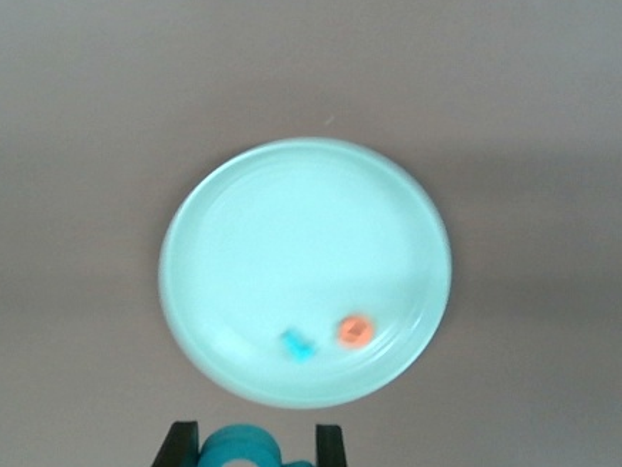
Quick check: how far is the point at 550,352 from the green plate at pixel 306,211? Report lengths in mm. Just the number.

220

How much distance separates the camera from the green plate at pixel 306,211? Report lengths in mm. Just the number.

386

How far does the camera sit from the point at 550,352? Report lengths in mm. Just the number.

426

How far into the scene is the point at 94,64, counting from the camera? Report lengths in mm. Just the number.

356

